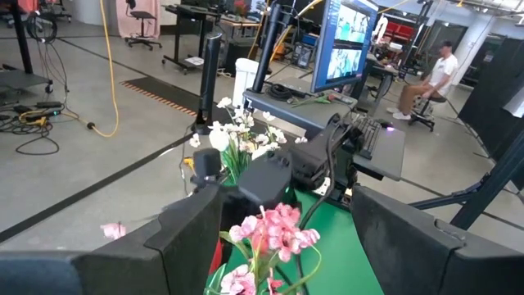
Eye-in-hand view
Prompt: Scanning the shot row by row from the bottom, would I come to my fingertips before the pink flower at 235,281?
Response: no

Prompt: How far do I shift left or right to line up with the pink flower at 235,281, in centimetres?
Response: left by 4.1 centimetres

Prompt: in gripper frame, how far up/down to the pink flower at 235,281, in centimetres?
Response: down by 16.9 centimetres

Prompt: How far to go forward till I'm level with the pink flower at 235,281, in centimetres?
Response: 11.7 centimetres

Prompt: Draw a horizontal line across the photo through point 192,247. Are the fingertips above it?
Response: yes

